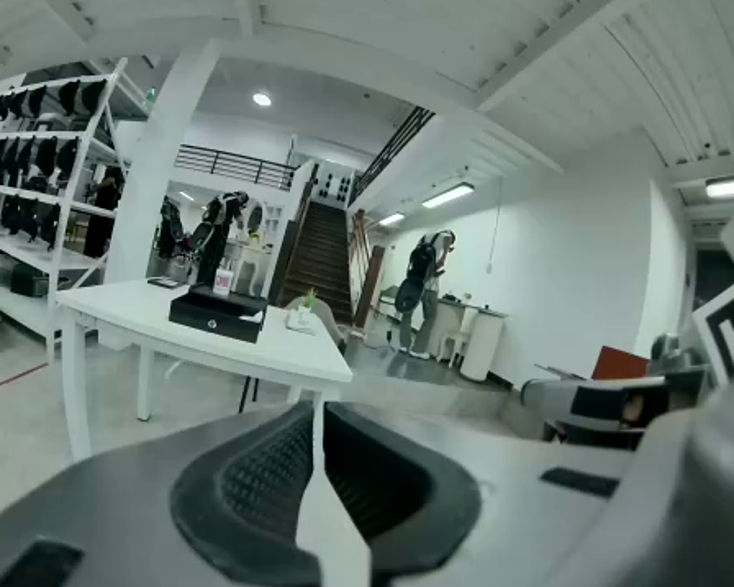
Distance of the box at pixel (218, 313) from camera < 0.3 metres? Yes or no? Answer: no
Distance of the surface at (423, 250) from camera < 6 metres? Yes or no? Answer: yes
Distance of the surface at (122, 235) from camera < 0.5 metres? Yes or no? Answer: no
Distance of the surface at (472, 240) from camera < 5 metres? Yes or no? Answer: yes
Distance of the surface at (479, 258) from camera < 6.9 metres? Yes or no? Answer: yes
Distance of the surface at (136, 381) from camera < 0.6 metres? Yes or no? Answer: no
